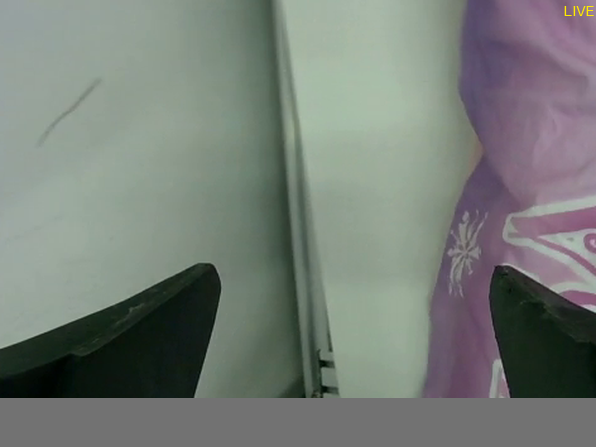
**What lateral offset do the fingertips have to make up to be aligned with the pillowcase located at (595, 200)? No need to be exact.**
12 centimetres to the right, approximately.

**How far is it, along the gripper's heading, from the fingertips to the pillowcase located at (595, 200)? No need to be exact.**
The pillowcase located at (595, 200) is 8 centimetres ahead.

